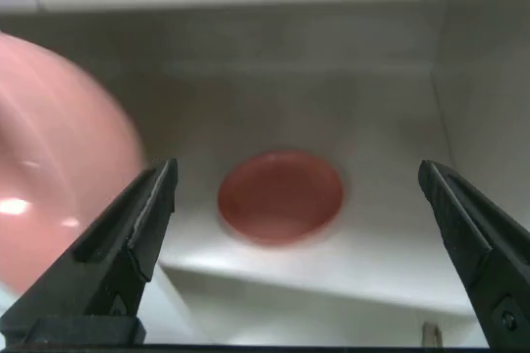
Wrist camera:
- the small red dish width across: 170 mm
